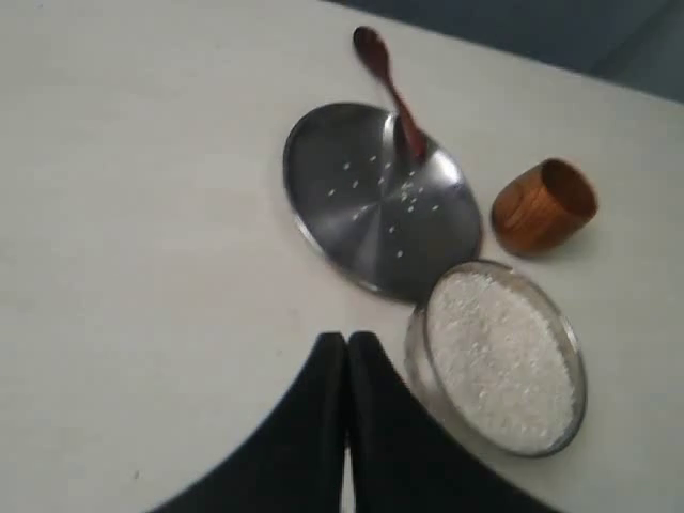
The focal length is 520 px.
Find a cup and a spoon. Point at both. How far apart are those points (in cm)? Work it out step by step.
Cup: at (549, 202), depth ≈ 45.8 cm
Spoon: at (371, 50), depth ≈ 59.0 cm
Difference across the image ≈ 23.0 cm
Depth difference = 59.0 - 45.8 = 13.2 cm
Distance = √(difference across the image² + depth difference²) = √(23.0² + 13.2²) = 26.5 cm
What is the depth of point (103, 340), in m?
0.322
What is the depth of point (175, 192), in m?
0.395
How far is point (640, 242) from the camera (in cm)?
63.6
